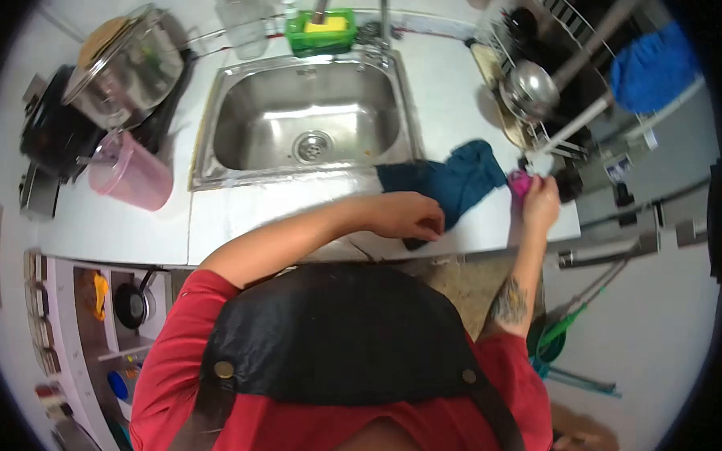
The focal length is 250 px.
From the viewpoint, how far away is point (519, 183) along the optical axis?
39.1 centimetres

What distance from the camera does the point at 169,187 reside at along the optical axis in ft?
1.309

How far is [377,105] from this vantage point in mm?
582

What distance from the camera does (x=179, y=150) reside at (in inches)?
16.42

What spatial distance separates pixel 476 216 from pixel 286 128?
576 millimetres

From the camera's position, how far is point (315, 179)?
0.419 m

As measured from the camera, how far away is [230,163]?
0.535 m

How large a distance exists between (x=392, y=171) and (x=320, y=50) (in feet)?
1.151

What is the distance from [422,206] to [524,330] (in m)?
0.264

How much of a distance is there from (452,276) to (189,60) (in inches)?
58.15

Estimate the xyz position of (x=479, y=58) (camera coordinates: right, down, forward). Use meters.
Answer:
(0.326, -0.445, 0.496)

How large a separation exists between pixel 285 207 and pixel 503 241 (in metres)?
0.400

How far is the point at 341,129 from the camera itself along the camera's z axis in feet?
2.100

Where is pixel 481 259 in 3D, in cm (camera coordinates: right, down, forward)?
(66.7, 18.7, 125.3)

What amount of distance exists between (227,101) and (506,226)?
0.662m

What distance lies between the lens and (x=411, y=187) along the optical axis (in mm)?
421

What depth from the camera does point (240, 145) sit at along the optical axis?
571 millimetres

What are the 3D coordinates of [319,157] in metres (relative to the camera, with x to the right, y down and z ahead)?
(-0.115, -0.191, 0.670)
